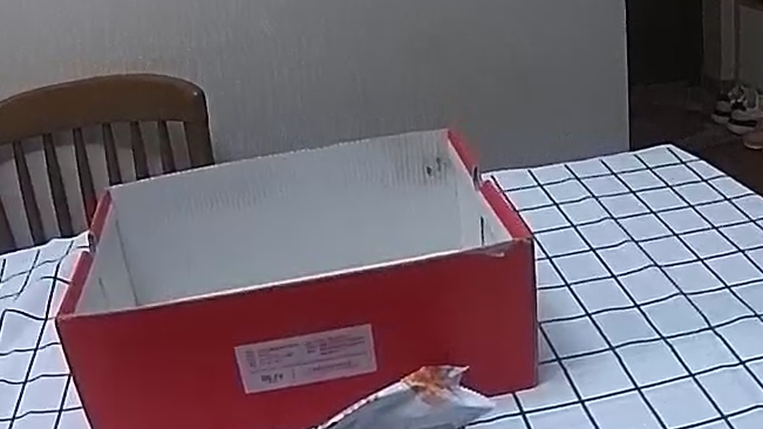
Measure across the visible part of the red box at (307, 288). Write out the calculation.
True span ~ 27.3 cm
Edges: (59, 335), (533, 247)
Span in pixels = sqrt((533 - 59)**2 + (335 - 247)**2) = 482 px
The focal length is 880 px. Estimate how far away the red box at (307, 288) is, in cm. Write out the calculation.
Distance = focal length * true span / span in pixels = 880 * 27.3 / 482 = 49.8 cm
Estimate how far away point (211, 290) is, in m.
0.692
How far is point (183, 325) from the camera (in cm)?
47.5
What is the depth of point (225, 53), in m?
1.376
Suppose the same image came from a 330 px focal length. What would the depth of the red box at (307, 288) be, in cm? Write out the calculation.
Distance = focal length * true span / span in pixels = 330 * 27.3 / 482 = 18.7 cm
